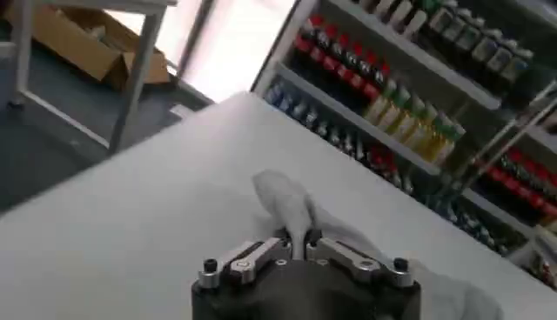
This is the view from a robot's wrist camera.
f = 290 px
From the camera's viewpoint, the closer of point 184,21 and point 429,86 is point 429,86.
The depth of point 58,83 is 1.48 meters.
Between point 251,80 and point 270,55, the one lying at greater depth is point 251,80.
